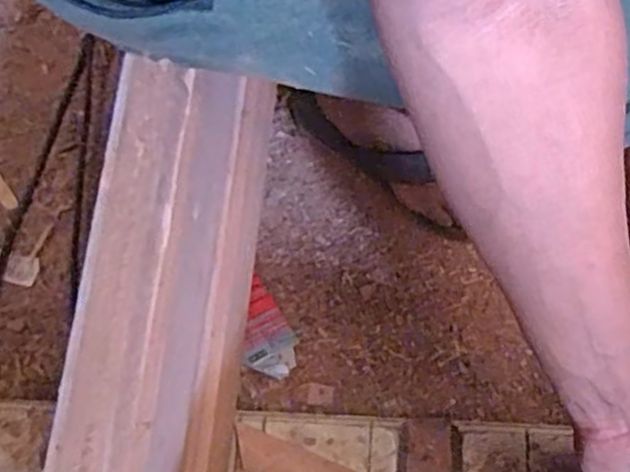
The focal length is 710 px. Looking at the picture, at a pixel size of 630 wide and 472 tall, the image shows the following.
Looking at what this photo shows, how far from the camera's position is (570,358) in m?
0.355

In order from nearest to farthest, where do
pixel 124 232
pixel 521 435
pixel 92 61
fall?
pixel 124 232 < pixel 521 435 < pixel 92 61

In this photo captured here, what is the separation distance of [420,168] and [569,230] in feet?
1.247

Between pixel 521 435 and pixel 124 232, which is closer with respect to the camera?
pixel 124 232

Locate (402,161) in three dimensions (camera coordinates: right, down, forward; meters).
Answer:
(0.089, -0.071, 0.697)

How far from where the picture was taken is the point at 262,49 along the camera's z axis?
15.82 inches

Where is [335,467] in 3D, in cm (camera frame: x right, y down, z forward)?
(2.0, 20.2, 60.5)

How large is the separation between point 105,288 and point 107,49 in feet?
1.564

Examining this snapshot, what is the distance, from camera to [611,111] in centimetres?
28.5

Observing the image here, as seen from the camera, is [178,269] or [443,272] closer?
[178,269]

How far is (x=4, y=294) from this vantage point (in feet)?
2.483

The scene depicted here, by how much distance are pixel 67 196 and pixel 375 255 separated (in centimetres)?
32.4

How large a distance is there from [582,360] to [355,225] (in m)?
0.413

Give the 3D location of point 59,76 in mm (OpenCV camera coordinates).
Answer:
(-272, -170, 853)

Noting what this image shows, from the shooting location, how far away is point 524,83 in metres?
0.277

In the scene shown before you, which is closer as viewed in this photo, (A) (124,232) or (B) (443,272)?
(A) (124,232)

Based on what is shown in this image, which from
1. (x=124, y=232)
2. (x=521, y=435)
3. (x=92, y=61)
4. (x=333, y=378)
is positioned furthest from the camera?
(x=92, y=61)

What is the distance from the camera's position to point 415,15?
0.270 meters

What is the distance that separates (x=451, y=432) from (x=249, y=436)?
178 millimetres

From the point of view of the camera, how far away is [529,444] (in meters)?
0.588

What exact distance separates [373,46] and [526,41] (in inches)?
3.97

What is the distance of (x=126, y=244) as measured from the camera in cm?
45.5

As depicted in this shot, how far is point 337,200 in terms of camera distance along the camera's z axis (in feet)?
2.504
